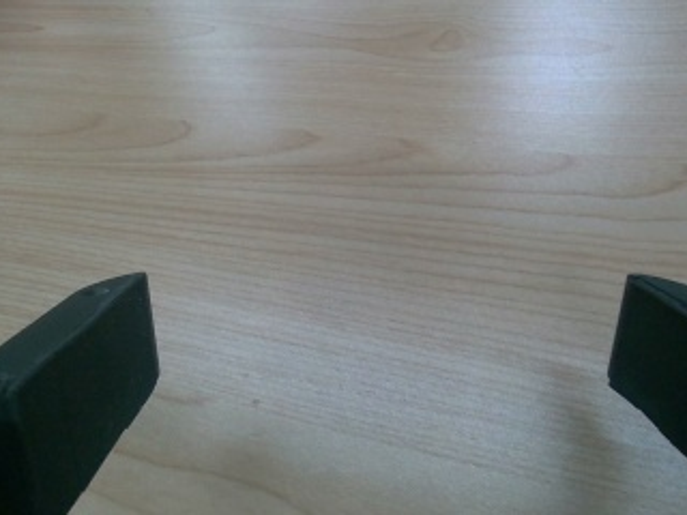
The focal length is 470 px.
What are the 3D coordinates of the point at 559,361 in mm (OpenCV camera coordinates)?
(52, 25, 112)

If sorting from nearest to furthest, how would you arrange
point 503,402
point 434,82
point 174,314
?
point 503,402 < point 174,314 < point 434,82

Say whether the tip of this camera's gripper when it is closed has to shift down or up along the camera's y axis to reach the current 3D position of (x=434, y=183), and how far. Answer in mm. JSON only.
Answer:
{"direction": "up", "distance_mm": 30}

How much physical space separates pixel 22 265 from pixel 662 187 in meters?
0.20

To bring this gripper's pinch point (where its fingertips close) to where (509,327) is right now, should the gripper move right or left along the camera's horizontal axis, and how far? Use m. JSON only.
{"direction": "right", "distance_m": 0.034}

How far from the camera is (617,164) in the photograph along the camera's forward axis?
140 mm

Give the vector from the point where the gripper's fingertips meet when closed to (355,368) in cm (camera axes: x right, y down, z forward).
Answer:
(-0.6, 2.2, 0.7)

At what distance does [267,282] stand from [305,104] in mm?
76

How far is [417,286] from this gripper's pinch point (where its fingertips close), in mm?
20

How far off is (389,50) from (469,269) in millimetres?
103

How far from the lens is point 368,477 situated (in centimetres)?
10.5

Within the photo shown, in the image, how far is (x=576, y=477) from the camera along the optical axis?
9.9 cm

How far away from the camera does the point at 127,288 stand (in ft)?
0.25

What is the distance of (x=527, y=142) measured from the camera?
150 millimetres

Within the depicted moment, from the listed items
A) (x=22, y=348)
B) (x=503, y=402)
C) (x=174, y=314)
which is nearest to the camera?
(x=22, y=348)

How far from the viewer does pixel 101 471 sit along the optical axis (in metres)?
0.11

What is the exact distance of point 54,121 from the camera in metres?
0.19

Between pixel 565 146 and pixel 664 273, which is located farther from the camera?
pixel 565 146

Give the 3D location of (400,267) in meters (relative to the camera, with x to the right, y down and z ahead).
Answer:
(0.016, 0.003, 0.132)

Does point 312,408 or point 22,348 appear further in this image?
point 312,408

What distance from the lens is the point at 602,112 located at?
0.499ft

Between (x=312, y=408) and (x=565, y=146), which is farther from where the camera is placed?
(x=565, y=146)

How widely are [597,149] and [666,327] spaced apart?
0.09 m

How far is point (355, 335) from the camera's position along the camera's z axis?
12.3 cm

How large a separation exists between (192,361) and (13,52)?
0.667 feet

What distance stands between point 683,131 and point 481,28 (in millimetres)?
83

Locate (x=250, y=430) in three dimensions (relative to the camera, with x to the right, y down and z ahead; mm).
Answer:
(-23, 42, 114)
